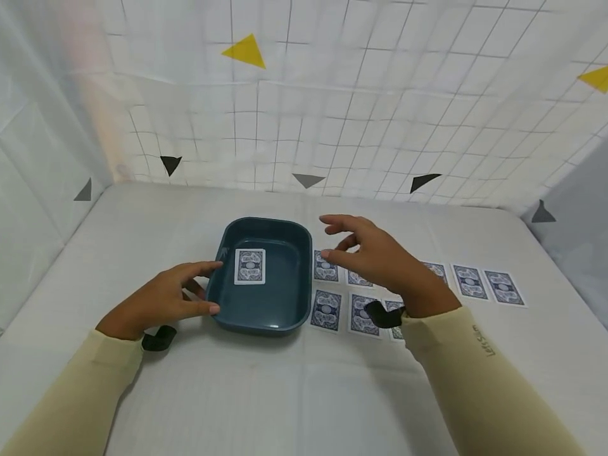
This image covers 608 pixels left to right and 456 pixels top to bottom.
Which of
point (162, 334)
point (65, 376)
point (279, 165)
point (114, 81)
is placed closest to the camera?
point (65, 376)

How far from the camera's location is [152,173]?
0.684 m

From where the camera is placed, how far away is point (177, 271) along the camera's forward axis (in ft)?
1.414

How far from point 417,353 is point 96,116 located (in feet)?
2.268

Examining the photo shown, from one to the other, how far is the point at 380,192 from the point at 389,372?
0.451 metres

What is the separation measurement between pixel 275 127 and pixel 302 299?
1.228 ft

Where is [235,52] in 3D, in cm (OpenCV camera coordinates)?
(-11.1, -31.5, 47.8)

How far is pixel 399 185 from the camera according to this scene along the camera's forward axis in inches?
29.76

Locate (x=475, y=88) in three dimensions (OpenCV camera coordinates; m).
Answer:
(0.288, -0.263, 0.567)

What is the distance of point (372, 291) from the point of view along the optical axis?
1.905 feet

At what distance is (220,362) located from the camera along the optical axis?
17.21 inches

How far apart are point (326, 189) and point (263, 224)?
0.193m

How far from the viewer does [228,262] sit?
0.565 metres

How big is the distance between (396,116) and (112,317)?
24.13 inches

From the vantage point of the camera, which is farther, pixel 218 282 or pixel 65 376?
pixel 218 282

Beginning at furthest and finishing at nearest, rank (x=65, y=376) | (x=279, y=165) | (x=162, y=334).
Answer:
(x=279, y=165)
(x=162, y=334)
(x=65, y=376)

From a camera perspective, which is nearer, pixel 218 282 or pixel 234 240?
pixel 218 282

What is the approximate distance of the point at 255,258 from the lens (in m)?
0.584

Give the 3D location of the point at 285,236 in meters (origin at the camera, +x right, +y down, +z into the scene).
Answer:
(-0.040, 0.020, 0.642)

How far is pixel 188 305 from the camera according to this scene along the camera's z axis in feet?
1.329

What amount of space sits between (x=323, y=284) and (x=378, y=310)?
0.156 meters

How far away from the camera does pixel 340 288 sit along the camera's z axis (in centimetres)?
57.5

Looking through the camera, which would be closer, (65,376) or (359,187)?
(65,376)
